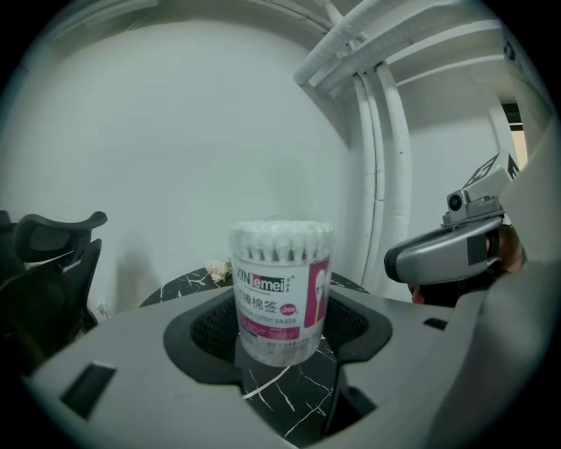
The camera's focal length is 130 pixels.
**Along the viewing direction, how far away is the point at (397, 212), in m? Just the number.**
0.542

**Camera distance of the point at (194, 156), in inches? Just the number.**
22.2

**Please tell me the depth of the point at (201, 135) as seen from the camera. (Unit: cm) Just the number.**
56.1

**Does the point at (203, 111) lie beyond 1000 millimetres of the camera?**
Nope.

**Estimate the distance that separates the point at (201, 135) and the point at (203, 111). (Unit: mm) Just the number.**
154

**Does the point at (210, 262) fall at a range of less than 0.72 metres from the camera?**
Yep.

